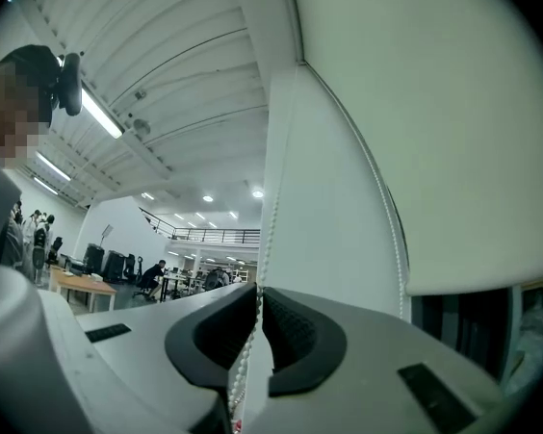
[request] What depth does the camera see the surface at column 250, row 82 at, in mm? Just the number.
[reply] 904
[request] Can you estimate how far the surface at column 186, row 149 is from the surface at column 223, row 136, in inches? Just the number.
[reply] 22.6
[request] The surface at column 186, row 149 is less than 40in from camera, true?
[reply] no
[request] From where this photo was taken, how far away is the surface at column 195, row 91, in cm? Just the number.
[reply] 92.1
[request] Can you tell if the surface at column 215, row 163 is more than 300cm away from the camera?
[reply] no
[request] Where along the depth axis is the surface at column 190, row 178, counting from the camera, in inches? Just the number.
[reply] 70.9
